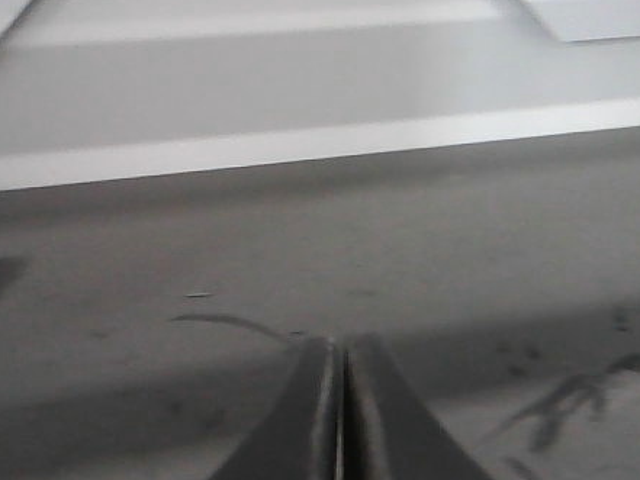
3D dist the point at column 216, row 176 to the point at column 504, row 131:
0.397 m
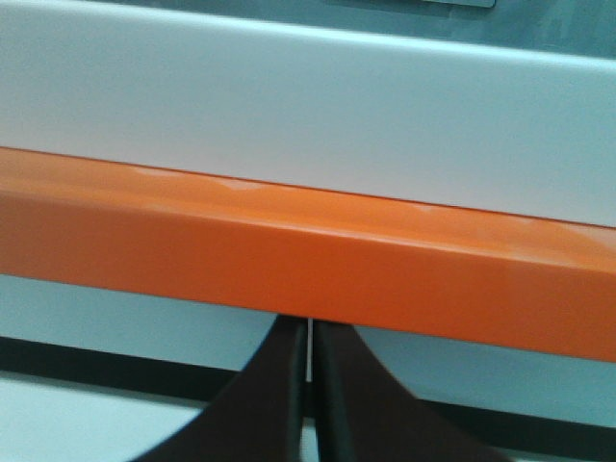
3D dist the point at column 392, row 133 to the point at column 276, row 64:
0.029 m
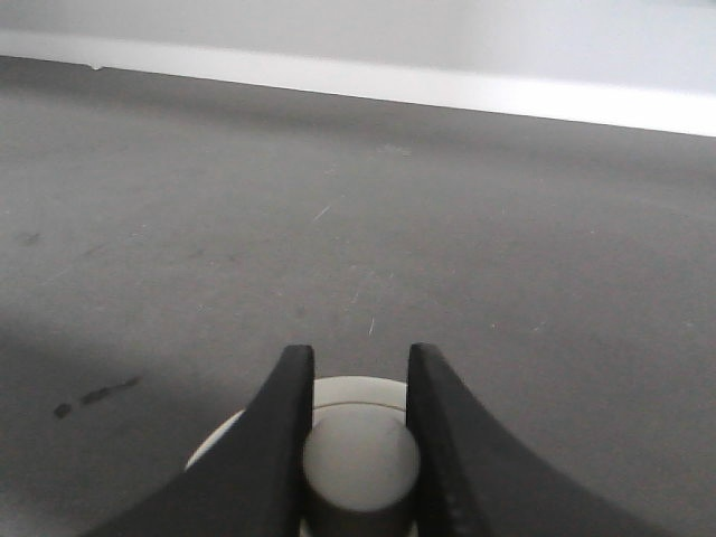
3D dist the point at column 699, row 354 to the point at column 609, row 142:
0.319 m
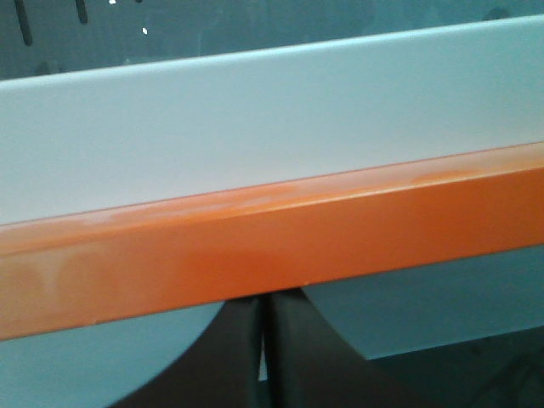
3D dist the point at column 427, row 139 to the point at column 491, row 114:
0.021 m
